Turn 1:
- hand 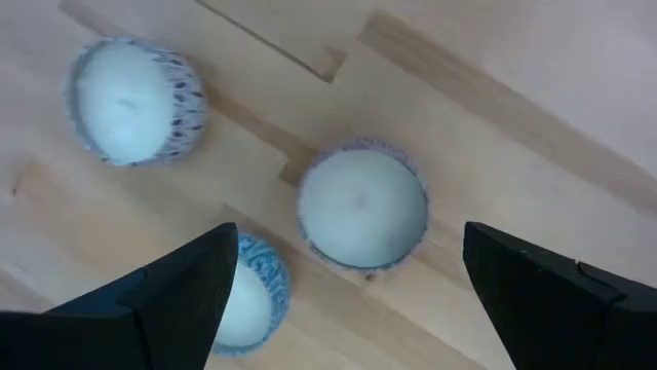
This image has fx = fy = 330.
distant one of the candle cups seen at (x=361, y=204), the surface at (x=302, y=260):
surface at (x=302, y=260)
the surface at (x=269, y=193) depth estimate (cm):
18.9
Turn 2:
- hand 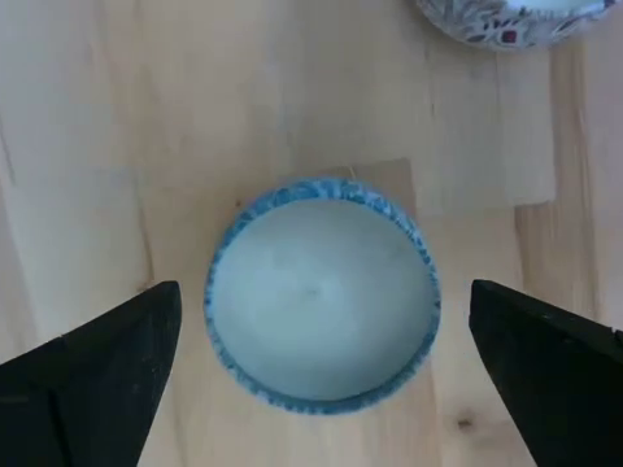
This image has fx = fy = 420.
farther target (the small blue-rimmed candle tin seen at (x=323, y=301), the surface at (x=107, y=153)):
surface at (x=107, y=153)
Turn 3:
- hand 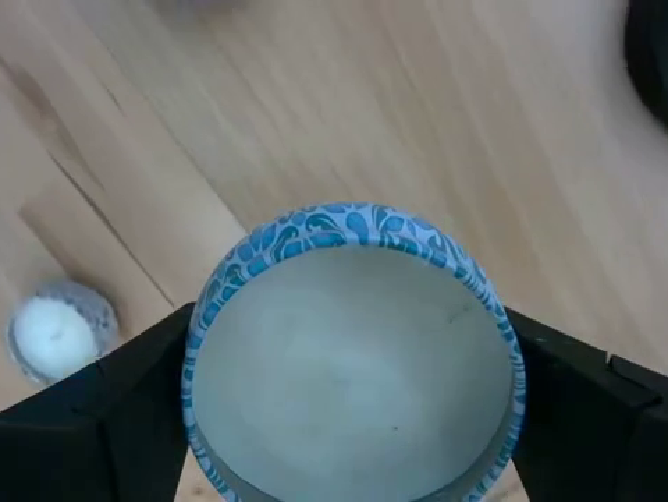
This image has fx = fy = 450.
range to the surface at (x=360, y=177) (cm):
12.9
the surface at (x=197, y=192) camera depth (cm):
27.6
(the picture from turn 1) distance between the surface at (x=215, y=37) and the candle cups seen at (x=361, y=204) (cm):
11.7
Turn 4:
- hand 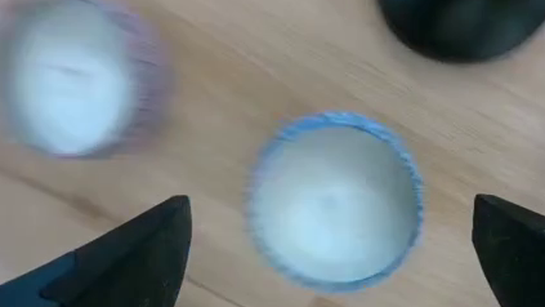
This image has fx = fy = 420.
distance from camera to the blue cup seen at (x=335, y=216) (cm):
14.2
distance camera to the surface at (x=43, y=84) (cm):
15.4
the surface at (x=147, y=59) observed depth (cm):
14.8
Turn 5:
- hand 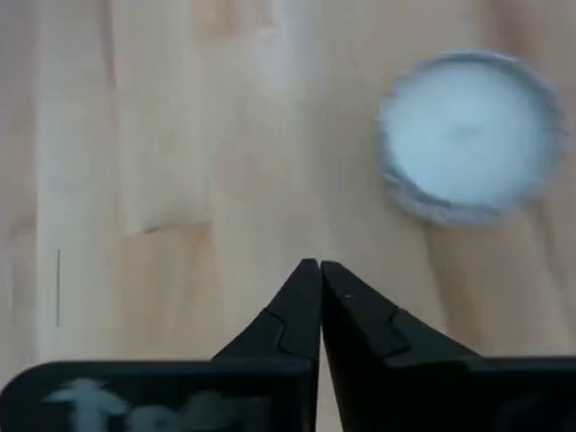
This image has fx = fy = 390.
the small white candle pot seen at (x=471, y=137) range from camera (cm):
13.5
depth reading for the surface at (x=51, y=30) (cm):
21.1
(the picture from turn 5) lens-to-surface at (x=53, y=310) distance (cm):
17.4
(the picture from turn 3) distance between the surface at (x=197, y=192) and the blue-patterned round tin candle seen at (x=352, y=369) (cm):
22.2
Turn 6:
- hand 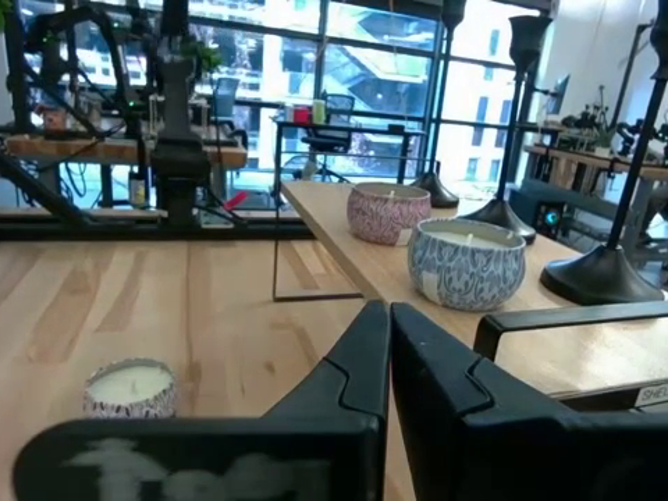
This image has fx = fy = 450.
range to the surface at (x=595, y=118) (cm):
343.1
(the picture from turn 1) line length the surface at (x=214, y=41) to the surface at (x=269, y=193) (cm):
8.6
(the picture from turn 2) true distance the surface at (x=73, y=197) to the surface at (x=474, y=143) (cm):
13.0
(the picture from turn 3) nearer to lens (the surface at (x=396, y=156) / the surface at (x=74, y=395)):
surface at (x=74, y=395)
